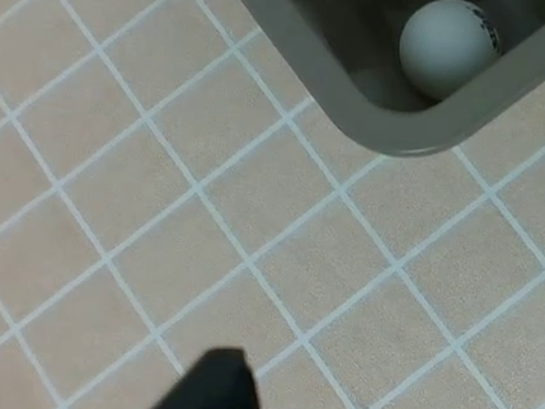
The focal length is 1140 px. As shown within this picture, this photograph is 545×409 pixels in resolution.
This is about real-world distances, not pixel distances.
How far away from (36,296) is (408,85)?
0.599 ft

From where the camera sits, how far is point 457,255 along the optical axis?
451 millimetres

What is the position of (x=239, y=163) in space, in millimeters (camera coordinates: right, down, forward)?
(-14, -17, 484)

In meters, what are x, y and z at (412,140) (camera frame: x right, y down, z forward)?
(0.045, -0.021, 0.372)

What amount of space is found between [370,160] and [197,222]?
0.077 meters

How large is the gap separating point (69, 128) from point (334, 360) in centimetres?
15.5

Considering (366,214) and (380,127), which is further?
(366,214)

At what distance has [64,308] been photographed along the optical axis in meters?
0.497

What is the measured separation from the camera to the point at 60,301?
49.8cm

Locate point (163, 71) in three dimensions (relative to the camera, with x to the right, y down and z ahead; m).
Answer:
(-0.046, -0.057, 0.501)

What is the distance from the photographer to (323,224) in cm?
46.9

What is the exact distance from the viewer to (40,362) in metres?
0.496

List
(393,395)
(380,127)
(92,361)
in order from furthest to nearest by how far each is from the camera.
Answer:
1. (92,361)
2. (393,395)
3. (380,127)

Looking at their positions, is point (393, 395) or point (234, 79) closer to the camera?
point (393, 395)

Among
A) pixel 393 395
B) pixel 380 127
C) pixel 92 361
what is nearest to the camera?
pixel 380 127

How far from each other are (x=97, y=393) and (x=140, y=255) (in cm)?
5.8

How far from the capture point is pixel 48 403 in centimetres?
49.2

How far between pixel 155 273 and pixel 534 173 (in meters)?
0.162

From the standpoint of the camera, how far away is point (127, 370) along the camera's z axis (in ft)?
1.590

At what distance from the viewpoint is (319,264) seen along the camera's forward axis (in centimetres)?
46.7

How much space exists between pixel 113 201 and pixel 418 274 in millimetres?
135

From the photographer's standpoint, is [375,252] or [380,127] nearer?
[380,127]

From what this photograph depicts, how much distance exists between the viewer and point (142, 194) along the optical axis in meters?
0.495
